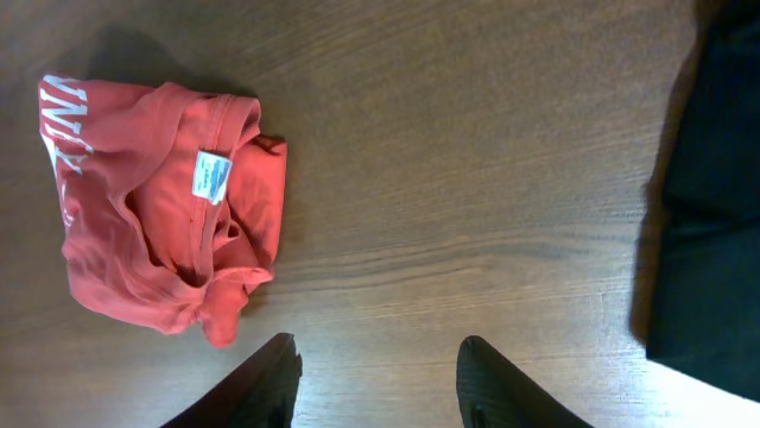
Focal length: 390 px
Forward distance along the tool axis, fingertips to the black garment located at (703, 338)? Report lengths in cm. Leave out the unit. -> 9.8
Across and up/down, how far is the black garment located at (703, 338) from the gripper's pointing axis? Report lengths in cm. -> right 18.6, then down 8.4
